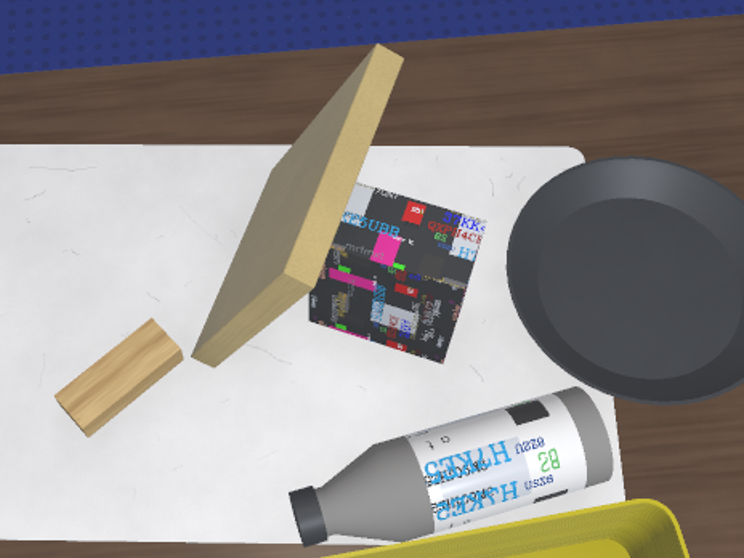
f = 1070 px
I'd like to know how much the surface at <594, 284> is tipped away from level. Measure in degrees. 0 degrees
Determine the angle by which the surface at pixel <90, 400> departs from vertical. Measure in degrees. 90 degrees
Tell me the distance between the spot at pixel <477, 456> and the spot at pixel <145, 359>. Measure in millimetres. 199 millimeters
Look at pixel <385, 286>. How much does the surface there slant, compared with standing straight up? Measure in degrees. 0 degrees
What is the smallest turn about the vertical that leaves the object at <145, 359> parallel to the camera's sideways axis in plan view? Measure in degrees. 44 degrees
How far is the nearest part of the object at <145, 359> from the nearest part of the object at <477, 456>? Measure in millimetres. 109 millimeters
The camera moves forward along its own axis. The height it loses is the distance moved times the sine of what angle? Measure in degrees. 64 degrees
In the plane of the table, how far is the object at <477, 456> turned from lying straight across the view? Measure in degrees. 18 degrees
